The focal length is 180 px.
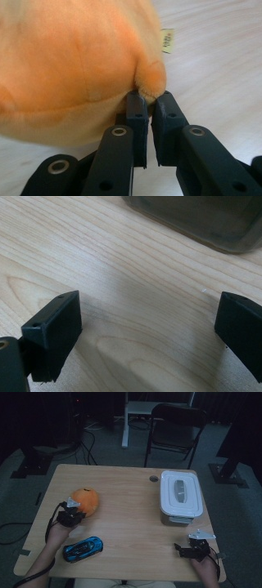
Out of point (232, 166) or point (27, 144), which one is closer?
point (232, 166)

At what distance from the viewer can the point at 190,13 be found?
218 mm

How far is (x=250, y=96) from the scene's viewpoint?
17.0 centimetres

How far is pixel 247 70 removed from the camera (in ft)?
0.598

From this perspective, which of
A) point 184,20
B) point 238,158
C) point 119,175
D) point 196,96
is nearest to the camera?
point 119,175

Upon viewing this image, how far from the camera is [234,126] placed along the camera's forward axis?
0.158 meters

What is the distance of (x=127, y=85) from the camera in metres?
0.105

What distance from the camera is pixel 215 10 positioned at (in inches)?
8.65

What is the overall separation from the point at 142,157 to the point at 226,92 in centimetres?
13.1

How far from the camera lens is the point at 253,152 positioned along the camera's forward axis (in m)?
0.148

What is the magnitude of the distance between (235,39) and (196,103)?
9.7 cm

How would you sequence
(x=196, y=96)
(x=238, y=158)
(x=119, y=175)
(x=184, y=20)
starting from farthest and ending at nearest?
(x=184, y=20) > (x=196, y=96) > (x=238, y=158) > (x=119, y=175)

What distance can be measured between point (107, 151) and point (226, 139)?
0.129 m

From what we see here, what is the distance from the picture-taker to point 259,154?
148 millimetres

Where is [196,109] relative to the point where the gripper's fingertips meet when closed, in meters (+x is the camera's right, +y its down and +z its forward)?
(0.051, 0.003, 0.051)

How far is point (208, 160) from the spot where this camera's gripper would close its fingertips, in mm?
60

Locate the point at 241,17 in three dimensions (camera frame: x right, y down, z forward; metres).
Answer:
(0.135, -0.098, 0.214)

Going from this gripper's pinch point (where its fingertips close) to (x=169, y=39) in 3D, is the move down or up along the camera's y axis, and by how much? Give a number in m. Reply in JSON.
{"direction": "up", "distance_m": 0.073}

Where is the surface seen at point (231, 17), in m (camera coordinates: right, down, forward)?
(0.122, -0.098, 0.214)

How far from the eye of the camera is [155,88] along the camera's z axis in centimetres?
9.9

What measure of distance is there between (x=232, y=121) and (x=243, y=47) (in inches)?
3.64

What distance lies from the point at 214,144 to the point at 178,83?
0.387 feet

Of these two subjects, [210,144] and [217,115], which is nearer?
[210,144]

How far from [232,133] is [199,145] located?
4.43 inches

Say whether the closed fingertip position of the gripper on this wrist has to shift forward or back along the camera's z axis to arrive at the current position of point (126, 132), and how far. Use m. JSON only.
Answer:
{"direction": "back", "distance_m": 0.041}

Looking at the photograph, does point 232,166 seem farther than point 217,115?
No

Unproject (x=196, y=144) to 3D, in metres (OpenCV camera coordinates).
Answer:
(0.024, 0.017, 0.065)
